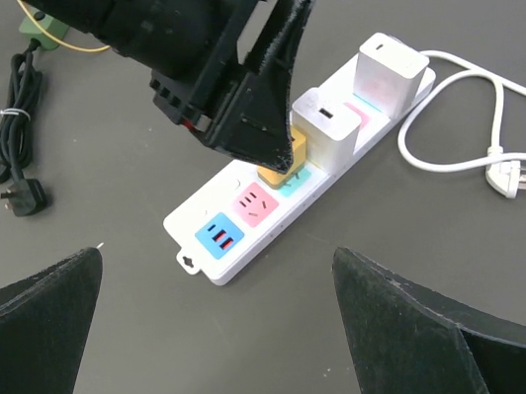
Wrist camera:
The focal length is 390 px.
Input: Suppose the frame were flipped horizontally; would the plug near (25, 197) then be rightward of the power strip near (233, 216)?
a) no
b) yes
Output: b
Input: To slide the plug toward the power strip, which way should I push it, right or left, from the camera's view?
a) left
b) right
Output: b
